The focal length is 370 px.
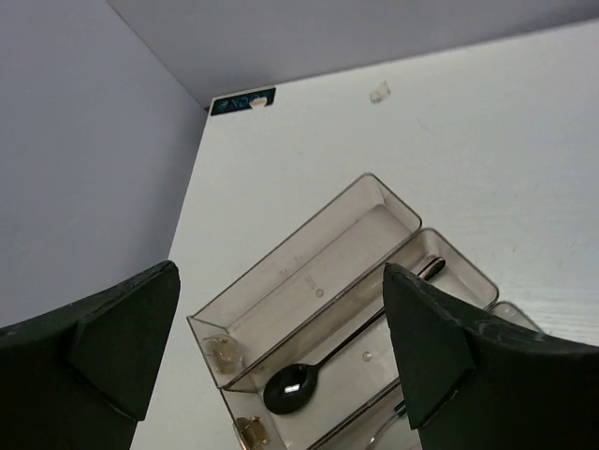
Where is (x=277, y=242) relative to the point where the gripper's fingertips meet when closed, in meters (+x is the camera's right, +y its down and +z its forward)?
(-0.012, -0.001, 0.279)

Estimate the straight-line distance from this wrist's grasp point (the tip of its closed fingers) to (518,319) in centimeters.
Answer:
20.1

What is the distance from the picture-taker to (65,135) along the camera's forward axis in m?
0.406

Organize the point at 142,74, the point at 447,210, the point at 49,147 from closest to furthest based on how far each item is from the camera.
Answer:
the point at 447,210 < the point at 49,147 < the point at 142,74

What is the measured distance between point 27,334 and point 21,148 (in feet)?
1.232

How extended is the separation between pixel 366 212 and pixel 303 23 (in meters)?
0.248

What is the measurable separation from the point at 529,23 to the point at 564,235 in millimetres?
251

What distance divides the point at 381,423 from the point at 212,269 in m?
0.250

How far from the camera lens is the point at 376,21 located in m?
0.431

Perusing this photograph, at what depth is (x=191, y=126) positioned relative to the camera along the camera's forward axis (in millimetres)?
590

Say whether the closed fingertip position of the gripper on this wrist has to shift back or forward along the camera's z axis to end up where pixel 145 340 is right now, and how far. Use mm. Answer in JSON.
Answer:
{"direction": "back", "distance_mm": 32}

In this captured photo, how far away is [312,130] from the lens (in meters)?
0.477

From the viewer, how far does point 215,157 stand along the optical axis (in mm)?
528

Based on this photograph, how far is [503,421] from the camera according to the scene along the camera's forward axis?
0.212 feet

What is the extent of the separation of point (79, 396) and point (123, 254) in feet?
1.388

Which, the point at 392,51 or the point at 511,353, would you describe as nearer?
the point at 511,353

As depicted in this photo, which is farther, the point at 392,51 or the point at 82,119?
the point at 392,51

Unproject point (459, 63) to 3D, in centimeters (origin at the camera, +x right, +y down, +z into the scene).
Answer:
(19.7, -19.5, 43.1)

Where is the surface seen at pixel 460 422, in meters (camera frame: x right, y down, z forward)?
(0.036, 0.042, 0.078)

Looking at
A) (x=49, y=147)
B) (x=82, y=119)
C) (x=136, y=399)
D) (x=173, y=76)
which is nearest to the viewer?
(x=136, y=399)

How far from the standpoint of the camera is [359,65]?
49.0 cm

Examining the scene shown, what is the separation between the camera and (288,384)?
1.089 feet

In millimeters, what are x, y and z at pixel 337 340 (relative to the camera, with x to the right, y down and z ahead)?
(43, 108, 354)

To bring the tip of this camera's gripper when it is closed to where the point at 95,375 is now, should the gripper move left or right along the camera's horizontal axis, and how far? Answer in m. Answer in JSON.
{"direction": "left", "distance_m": 0.043}

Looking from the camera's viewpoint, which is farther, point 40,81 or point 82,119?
point 82,119

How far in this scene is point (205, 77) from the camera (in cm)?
55.2

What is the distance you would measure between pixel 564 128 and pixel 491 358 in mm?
385
